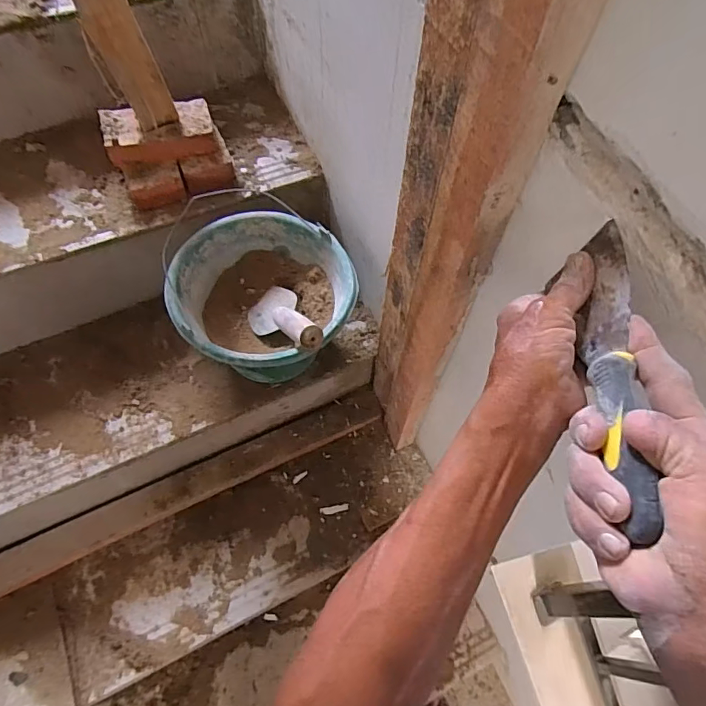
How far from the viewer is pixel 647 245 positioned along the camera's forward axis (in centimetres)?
30.4

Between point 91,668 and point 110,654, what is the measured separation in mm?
30

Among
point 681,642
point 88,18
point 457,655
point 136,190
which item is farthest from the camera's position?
point 457,655

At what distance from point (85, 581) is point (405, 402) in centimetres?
61.6

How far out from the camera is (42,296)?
746mm

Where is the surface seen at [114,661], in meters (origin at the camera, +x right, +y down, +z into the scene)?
(-0.373, 0.482, 0.741)

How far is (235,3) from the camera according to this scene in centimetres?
77.4

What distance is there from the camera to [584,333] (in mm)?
324

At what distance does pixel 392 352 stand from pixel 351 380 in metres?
0.176

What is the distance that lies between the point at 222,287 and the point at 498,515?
60.7 centimetres

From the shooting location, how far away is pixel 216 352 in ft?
2.063

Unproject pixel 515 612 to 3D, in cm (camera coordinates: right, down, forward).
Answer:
(28.6, 45.6, 83.2)

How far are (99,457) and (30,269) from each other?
0.297m

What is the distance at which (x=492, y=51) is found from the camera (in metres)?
0.304

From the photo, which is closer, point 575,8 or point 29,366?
point 575,8

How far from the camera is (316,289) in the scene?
0.772 meters

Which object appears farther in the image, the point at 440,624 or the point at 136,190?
the point at 136,190

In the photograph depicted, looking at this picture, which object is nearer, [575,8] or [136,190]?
[575,8]

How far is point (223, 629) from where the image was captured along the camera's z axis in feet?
2.562

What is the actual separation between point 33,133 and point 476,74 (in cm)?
80.1

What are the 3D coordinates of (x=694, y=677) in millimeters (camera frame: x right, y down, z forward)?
(154, 147, 214)

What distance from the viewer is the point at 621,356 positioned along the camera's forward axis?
0.284 m

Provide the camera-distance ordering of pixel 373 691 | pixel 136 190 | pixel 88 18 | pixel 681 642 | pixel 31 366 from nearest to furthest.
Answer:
pixel 681 642 < pixel 373 691 < pixel 88 18 < pixel 136 190 < pixel 31 366
